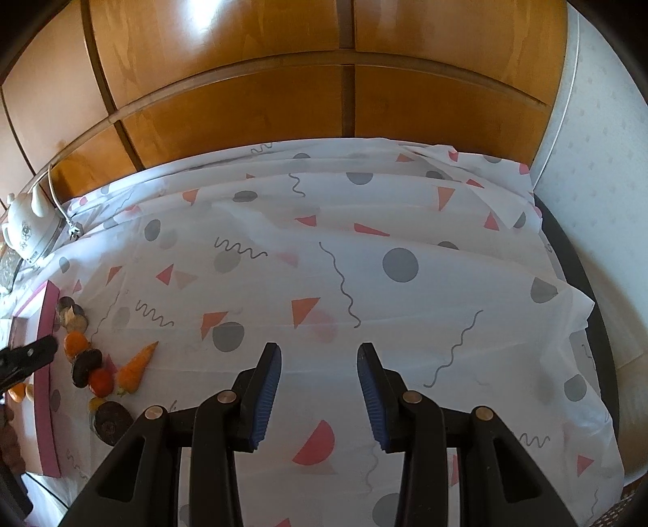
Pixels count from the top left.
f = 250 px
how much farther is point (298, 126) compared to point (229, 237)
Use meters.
0.055 m.
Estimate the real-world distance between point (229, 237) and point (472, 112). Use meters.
0.416 m.
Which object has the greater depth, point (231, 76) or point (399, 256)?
Point (231, 76).
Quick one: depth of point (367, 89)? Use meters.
0.272 m.
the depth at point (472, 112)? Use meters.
0.273 m.
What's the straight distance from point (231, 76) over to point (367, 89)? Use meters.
0.196 m.
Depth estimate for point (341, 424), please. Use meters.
0.164 m.
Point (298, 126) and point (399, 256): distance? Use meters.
0.269 m.
